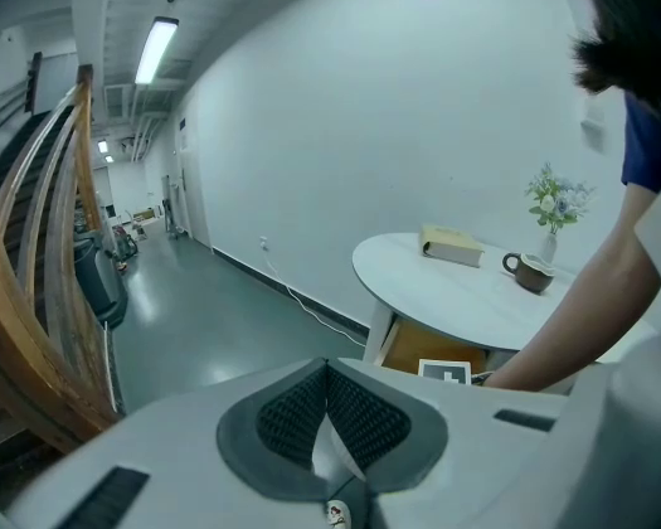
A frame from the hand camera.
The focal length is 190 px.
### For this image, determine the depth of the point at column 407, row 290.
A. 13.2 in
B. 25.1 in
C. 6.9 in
A. 13.2 in

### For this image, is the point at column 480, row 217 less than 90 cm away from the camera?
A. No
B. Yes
B. Yes

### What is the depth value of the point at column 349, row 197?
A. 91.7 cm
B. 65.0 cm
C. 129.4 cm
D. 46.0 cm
A. 91.7 cm

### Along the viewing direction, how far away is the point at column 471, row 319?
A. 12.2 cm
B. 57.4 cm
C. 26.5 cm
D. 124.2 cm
C. 26.5 cm

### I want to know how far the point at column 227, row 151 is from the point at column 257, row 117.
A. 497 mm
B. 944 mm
A. 497 mm

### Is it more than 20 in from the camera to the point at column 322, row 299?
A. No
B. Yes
B. Yes

